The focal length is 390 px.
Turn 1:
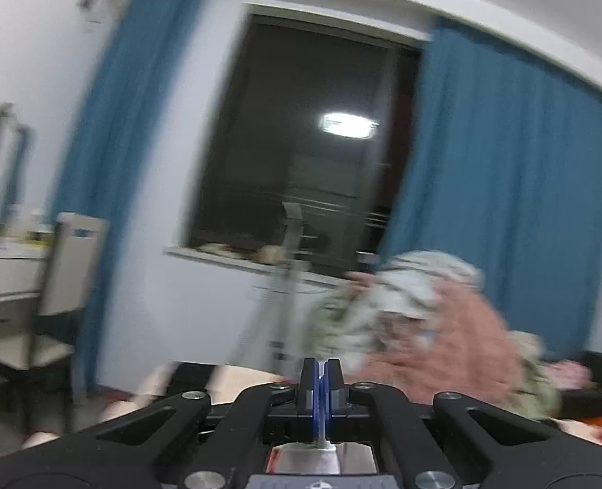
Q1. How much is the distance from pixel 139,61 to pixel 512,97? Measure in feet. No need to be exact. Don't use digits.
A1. Seven feet.

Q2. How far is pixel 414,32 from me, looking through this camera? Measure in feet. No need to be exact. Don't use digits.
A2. Six feet.

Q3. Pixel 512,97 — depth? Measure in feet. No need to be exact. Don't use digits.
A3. Six feet.

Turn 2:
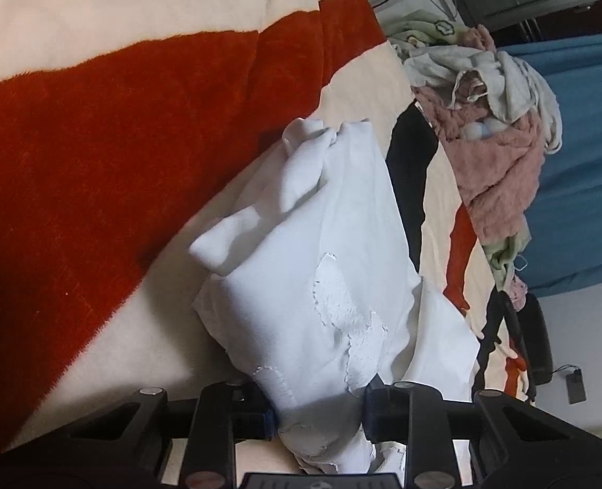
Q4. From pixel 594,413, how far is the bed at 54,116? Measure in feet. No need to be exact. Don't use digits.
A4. Seven feet.

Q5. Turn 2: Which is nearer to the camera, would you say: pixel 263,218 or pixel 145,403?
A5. Pixel 145,403.

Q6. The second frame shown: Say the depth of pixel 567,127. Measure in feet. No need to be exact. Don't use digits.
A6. Five feet.

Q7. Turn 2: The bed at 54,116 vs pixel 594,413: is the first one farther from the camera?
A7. No.

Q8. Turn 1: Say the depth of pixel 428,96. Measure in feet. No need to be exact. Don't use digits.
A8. Six feet.

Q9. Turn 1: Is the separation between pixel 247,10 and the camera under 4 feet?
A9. No.

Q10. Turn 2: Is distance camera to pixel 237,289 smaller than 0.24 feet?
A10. No.

